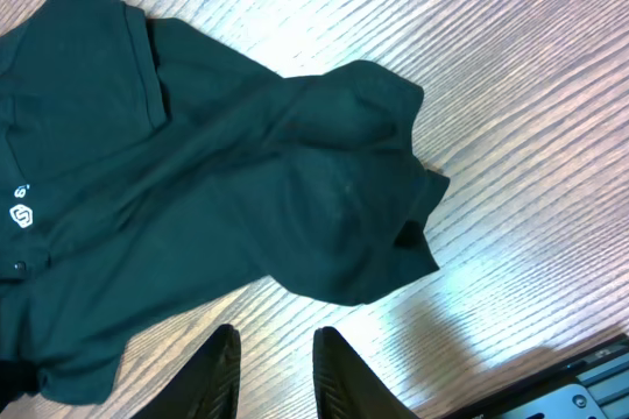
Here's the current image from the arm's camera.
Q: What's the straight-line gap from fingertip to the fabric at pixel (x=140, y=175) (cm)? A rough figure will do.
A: 29 cm
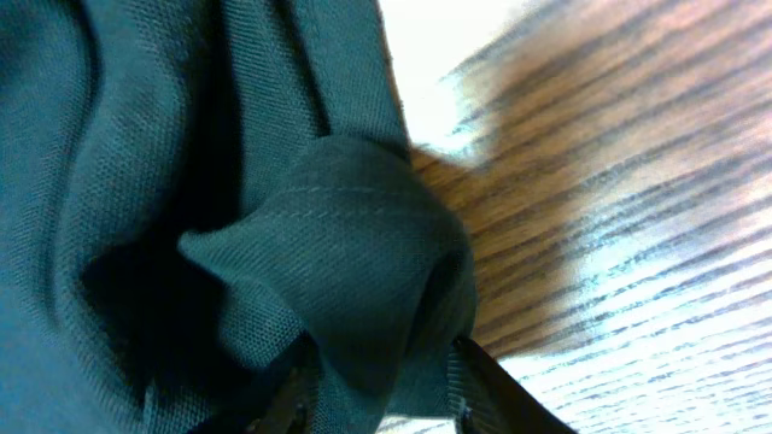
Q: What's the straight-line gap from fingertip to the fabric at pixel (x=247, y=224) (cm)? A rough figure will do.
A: 5 cm
